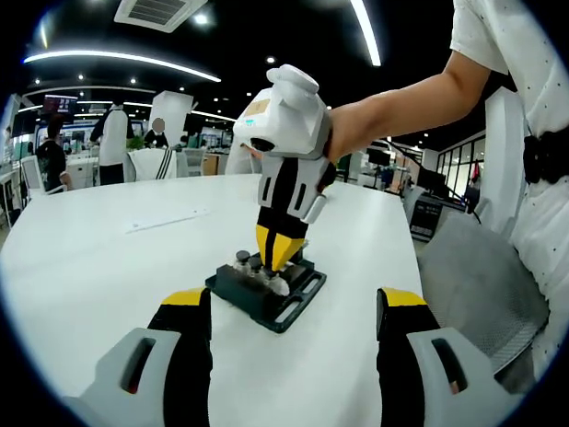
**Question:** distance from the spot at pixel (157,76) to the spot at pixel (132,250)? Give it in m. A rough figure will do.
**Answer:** 4.50 m

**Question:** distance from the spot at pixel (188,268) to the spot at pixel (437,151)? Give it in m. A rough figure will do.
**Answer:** 6.98 m

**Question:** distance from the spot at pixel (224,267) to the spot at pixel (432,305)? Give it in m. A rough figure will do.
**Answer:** 0.37 m

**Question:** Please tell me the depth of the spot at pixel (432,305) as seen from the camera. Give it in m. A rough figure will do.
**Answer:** 0.25 m

